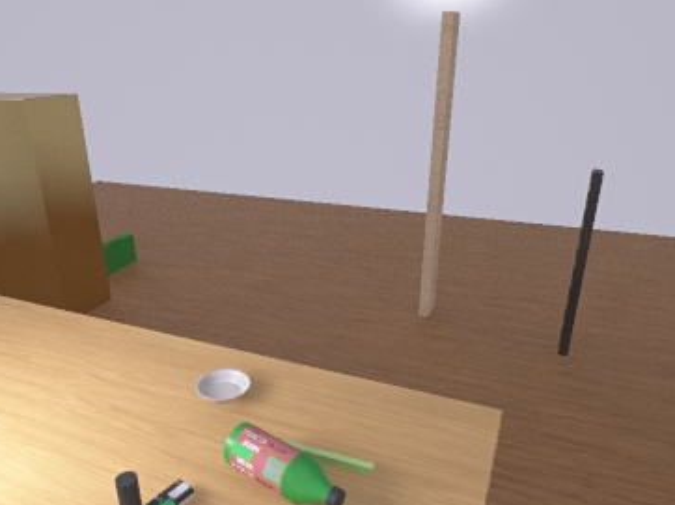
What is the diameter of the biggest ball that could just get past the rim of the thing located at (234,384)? 9.8 cm.
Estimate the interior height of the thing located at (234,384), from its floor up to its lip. 1.9 cm.
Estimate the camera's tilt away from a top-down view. 70 degrees.
